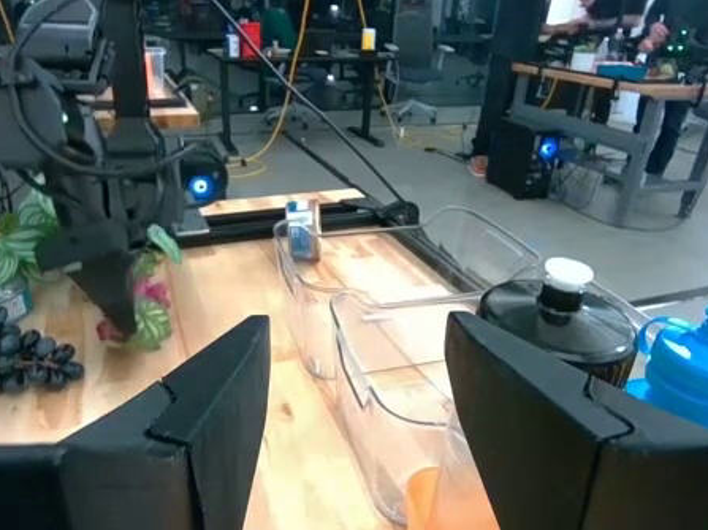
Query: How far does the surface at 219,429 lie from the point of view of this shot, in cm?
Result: 6.8 cm
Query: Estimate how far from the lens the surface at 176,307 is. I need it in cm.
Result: 59.7 cm
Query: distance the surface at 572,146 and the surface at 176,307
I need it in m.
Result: 3.582 m
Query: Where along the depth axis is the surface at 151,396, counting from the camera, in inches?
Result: 2.7 in
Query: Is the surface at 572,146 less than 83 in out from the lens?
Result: nope
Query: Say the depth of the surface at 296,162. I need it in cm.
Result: 393.8 cm
